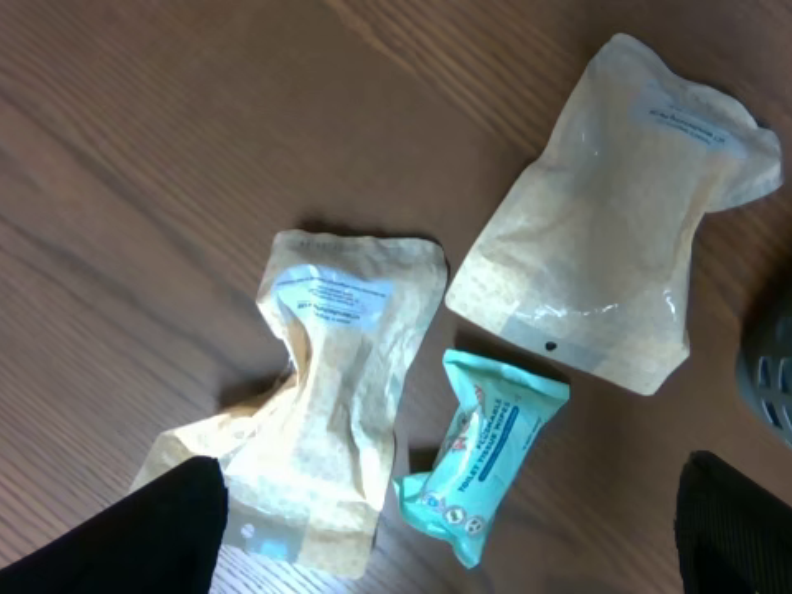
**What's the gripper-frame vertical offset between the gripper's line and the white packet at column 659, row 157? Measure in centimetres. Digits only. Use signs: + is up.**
+0.6

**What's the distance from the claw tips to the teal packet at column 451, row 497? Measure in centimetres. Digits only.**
24.6

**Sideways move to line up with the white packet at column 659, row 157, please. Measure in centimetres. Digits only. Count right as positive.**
+14.5

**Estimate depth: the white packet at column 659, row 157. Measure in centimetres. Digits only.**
32.3

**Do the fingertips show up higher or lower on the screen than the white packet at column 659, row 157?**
lower

